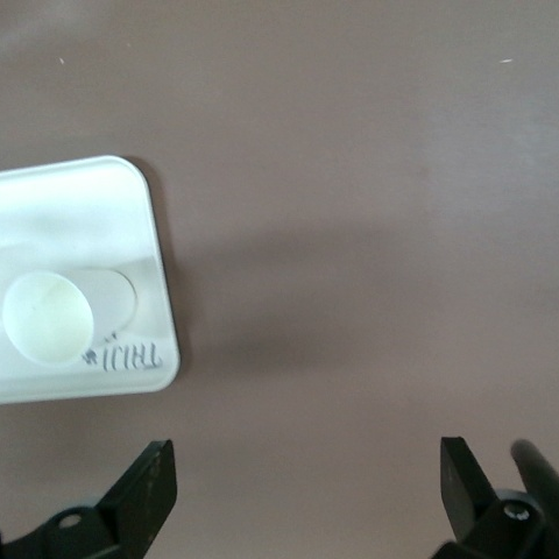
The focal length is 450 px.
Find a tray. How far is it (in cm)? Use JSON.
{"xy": [78, 199], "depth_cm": 41.5}
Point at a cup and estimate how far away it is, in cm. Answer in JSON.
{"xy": [44, 316], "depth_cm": 36.5}
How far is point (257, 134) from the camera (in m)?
0.391
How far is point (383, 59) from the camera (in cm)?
37.0
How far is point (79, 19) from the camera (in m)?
0.390
